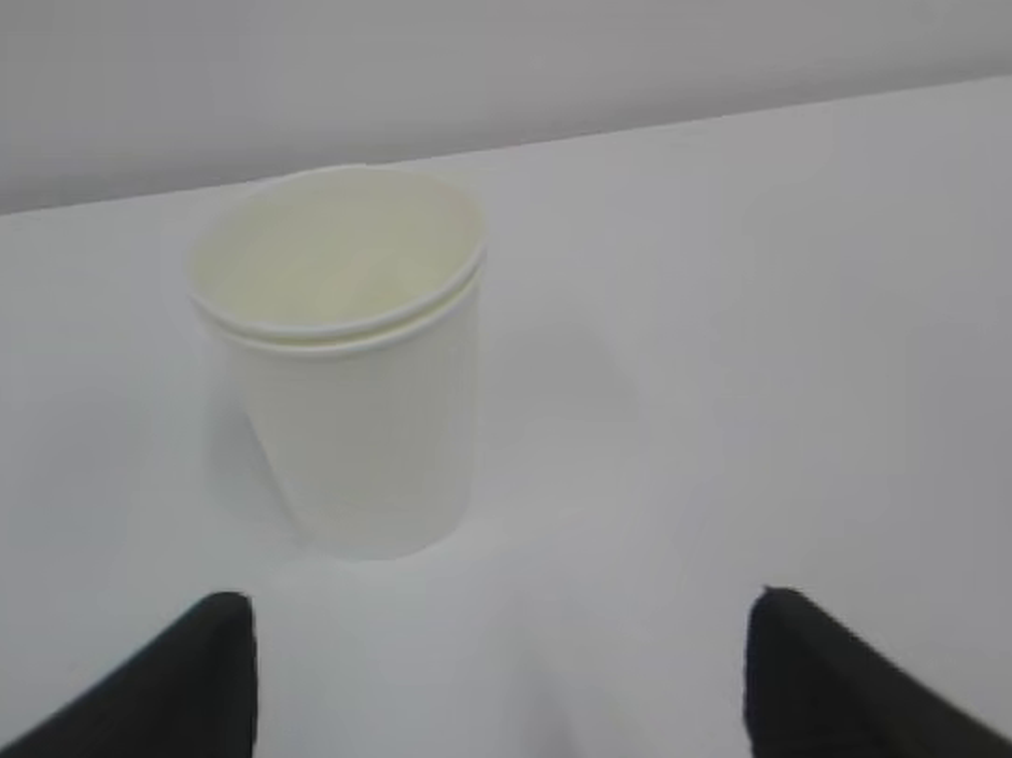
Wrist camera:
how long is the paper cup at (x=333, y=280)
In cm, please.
Somewhere around 10.1 centimeters.
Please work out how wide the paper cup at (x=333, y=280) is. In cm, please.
I'd put it at 5.9 centimeters.
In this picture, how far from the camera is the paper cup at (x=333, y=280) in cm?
Looks like 24.6 centimeters.
